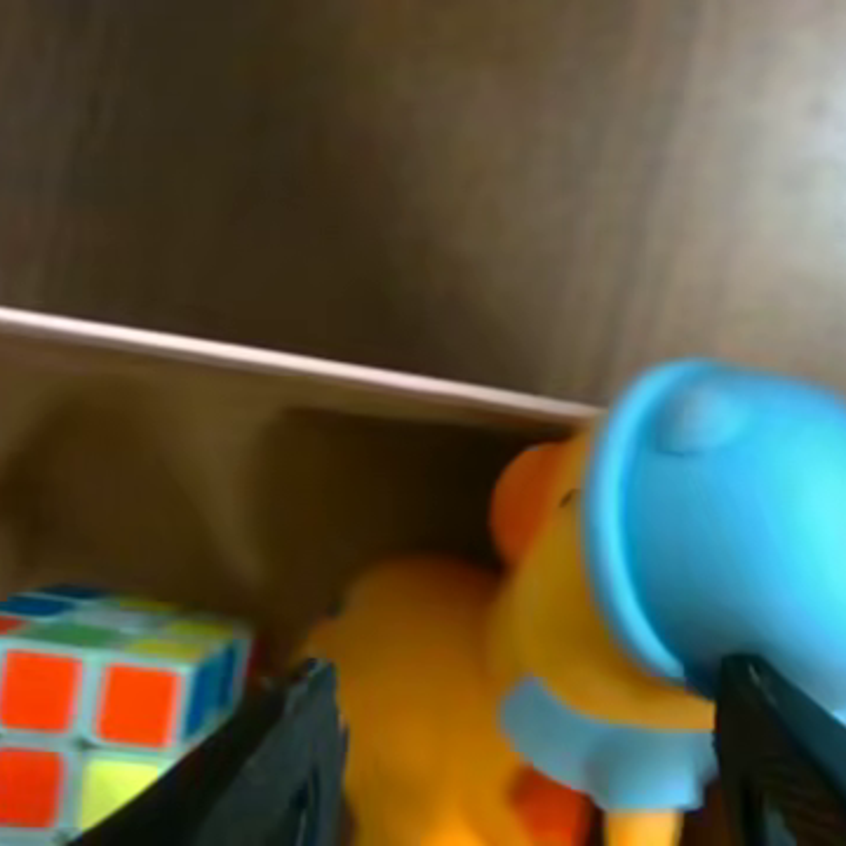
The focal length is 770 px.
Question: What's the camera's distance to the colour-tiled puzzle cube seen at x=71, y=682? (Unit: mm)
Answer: Depth: 152 mm.

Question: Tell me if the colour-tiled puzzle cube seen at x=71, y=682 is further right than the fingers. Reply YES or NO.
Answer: NO

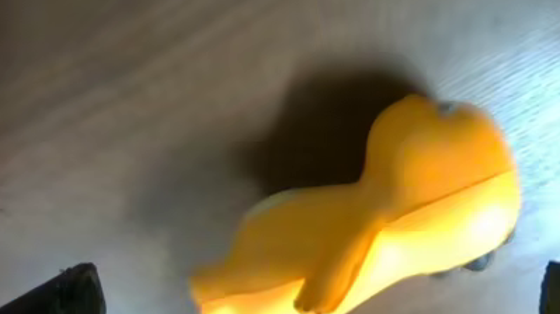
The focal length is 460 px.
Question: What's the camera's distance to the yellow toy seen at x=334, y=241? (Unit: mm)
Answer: Depth: 168 mm.

